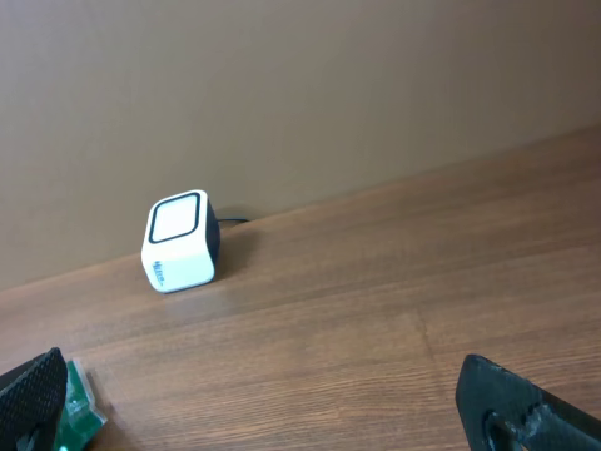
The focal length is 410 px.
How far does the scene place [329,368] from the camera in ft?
1.11

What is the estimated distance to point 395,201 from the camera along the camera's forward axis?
22.30 inches

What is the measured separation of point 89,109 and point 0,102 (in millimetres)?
131

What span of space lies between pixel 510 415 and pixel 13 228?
2.501 feet

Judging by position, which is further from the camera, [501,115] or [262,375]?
[501,115]

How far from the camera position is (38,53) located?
51.6 centimetres

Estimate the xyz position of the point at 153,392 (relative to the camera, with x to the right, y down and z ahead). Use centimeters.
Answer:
(-13.6, 15.5, 36.4)

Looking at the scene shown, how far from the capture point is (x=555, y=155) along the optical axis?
1.820 feet

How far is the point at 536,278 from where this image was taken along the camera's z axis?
368 millimetres

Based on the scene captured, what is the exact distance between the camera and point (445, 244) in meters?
0.45

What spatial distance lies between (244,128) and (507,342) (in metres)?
0.42

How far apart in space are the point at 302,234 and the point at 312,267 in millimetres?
85

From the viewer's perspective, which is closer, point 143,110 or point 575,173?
point 575,173

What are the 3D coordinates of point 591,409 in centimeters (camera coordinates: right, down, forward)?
(17.3, 11.0, 25.9)

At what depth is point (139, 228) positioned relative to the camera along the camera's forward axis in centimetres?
64.5

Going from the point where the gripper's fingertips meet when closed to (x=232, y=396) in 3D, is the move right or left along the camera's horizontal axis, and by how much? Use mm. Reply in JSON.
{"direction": "left", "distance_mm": 48}

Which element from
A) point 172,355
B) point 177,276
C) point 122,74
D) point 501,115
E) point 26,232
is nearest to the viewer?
point 172,355

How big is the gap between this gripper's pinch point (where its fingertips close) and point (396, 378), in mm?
247

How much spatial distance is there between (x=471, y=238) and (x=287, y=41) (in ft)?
1.09

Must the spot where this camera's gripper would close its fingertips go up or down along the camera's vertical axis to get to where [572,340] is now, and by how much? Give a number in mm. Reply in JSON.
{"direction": "down", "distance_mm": 46}

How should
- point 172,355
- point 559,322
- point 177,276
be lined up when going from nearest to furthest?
point 559,322 < point 172,355 < point 177,276

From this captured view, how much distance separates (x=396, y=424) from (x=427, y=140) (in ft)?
1.39

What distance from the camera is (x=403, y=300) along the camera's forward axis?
388mm

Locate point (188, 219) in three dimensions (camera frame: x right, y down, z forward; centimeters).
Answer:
(-14.7, -0.7, 52.1)

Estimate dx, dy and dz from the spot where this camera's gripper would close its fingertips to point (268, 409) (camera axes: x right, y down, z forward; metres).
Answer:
(-0.016, 0.109, 0.222)

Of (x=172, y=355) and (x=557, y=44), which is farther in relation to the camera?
(x=557, y=44)

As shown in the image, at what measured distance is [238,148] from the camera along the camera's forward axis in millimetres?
592
